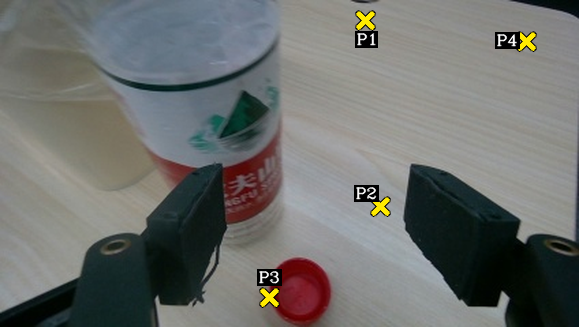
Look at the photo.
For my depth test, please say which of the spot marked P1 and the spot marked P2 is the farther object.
The spot marked P1
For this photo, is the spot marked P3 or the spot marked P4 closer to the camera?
The spot marked P3
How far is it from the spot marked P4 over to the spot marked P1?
Approx. 17.5 cm
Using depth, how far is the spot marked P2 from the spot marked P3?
Approx. 9.2 cm
